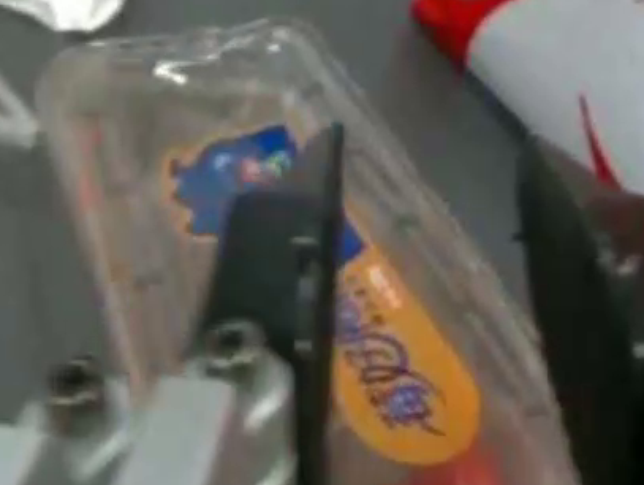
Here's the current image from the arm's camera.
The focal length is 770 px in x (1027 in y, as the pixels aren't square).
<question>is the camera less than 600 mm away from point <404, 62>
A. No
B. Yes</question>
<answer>B. Yes</answer>
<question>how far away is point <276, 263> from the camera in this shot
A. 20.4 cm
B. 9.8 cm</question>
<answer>B. 9.8 cm</answer>
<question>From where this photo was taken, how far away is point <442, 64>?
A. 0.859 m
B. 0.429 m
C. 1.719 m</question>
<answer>B. 0.429 m</answer>
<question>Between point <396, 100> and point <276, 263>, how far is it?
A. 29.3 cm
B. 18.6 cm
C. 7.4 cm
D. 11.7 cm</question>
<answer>A. 29.3 cm</answer>
